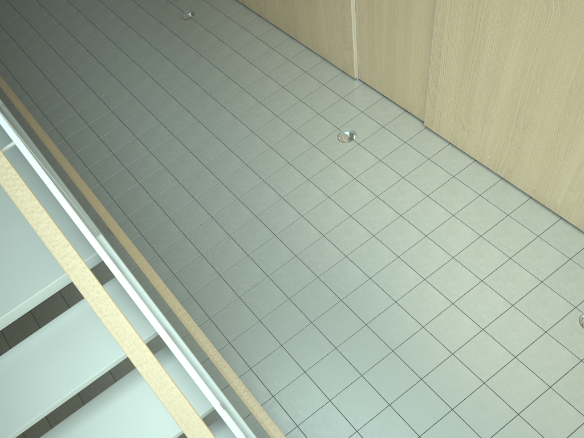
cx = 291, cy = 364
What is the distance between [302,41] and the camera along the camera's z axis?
18.4 feet

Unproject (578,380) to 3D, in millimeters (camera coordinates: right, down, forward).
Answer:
(2084, 121, 3531)

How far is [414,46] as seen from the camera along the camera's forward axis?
430cm

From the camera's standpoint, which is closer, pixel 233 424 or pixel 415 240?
pixel 233 424

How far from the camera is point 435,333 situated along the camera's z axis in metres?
3.87

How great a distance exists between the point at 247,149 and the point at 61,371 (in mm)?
3488

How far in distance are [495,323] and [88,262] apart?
2973mm

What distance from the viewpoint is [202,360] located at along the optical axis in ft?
13.5

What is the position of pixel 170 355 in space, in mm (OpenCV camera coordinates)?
(-676, -47, 2691)

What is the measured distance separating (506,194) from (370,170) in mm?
1265

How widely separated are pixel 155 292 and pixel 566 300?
11.5 ft

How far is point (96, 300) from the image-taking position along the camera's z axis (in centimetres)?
184

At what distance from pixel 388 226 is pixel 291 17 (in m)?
3.04

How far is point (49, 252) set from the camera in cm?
275

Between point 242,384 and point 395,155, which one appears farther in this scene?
point 395,155

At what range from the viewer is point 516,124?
389 cm

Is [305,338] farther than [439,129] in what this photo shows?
No

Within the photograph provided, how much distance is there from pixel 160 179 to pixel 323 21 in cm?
237

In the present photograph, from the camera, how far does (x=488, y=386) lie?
3620 mm

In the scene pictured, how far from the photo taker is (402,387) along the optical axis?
3.73m

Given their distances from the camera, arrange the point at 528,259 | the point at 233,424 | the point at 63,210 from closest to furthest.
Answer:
the point at 233,424
the point at 63,210
the point at 528,259

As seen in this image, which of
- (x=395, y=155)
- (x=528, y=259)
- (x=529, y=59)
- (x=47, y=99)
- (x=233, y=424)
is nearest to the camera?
(x=233, y=424)

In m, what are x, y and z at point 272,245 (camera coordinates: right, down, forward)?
(-0.18, -1.10, 4.50)
